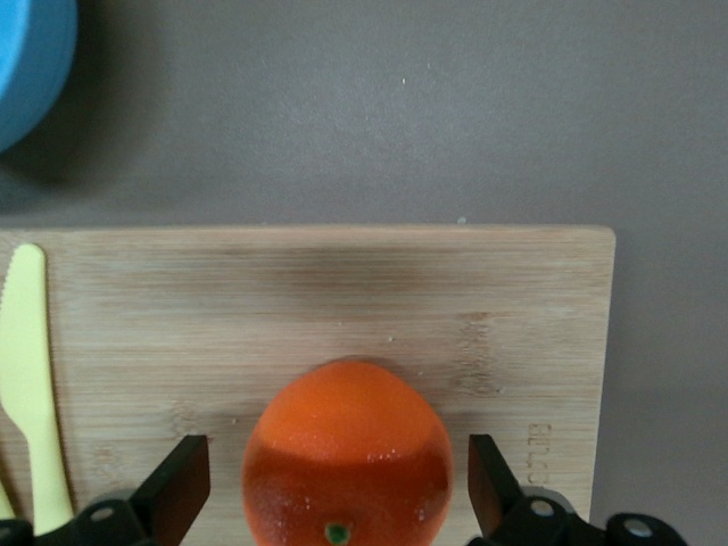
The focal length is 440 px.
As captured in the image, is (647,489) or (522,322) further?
(647,489)

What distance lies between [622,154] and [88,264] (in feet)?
0.72

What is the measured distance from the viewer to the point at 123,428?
18.4 centimetres

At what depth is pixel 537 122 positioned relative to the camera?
179mm

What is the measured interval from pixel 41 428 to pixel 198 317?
8.2 cm

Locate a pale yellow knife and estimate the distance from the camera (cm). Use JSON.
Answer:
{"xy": [31, 375], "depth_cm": 17.7}

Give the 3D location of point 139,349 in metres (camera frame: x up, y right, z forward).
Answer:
(-0.029, -0.092, 0.177)

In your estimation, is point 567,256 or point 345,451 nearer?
point 345,451

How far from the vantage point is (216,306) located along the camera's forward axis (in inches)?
6.88

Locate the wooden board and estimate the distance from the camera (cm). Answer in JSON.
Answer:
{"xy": [342, 307], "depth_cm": 17.6}

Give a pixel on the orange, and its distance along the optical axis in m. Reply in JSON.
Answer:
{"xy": [347, 455], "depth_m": 0.135}

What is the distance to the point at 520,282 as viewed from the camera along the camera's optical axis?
176 mm

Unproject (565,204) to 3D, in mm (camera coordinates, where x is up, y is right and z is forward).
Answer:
(31, 84, 185)

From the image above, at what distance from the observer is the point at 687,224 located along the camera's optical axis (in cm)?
18.7

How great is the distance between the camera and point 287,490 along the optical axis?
0.13 m

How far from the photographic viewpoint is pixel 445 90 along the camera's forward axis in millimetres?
177

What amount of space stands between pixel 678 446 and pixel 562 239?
12.0 centimetres

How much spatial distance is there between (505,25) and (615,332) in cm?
13.8

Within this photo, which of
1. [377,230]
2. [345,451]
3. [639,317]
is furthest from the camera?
[639,317]

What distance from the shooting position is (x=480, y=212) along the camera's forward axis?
18.5cm
